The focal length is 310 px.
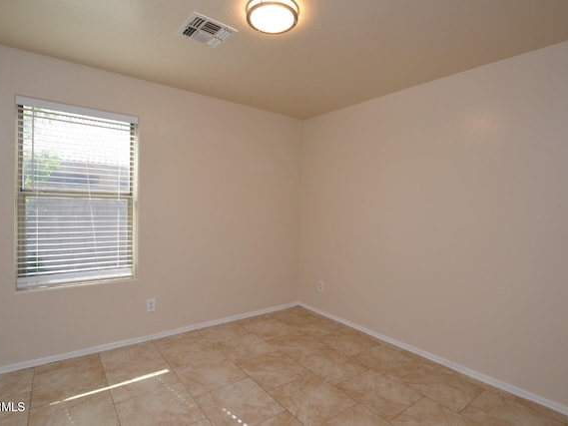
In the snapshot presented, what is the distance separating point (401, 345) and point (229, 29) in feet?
9.90

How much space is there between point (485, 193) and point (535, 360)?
1226 mm

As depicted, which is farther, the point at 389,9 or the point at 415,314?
the point at 415,314

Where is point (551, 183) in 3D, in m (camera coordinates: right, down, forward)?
(1.81, -0.20, 2.20)

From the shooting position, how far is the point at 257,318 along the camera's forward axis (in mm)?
3657

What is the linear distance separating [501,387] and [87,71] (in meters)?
4.10

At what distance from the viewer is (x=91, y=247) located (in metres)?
2.71

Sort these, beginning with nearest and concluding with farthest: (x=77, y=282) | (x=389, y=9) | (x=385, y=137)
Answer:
(x=389, y=9) < (x=77, y=282) < (x=385, y=137)

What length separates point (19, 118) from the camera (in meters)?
2.36

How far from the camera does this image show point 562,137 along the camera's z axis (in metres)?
2.16

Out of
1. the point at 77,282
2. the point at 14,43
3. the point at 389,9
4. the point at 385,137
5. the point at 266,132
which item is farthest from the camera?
the point at 266,132

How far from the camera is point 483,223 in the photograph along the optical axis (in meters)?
2.51

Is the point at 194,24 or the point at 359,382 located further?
the point at 359,382

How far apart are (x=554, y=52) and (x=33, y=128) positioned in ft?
12.5

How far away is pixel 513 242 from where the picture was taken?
236 cm

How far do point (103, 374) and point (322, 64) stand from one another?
9.59 feet

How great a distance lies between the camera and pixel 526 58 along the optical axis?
2.29m

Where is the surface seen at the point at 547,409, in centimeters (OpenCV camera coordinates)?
(176, 132, 217)

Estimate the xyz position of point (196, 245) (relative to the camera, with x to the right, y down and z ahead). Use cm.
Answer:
(-92, 34, 325)

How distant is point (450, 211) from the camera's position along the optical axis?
270 cm

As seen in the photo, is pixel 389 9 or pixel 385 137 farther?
pixel 385 137

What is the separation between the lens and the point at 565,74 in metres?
2.14

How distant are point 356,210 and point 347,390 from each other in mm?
1795
